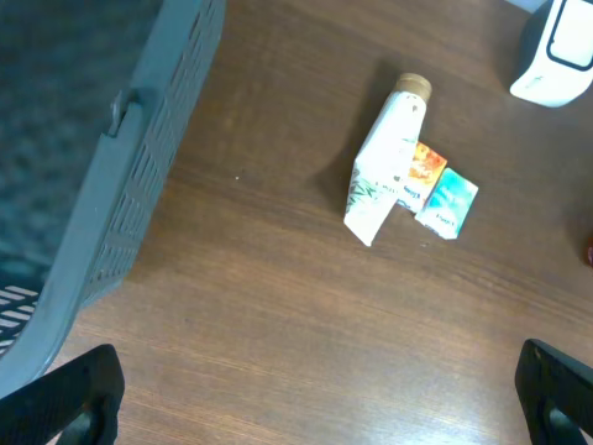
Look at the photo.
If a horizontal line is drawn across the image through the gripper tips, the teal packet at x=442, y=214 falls above it.
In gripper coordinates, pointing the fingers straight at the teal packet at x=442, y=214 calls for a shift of 14.5cm right and 13.3cm down.
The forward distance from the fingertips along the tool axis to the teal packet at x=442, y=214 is 37.3cm.
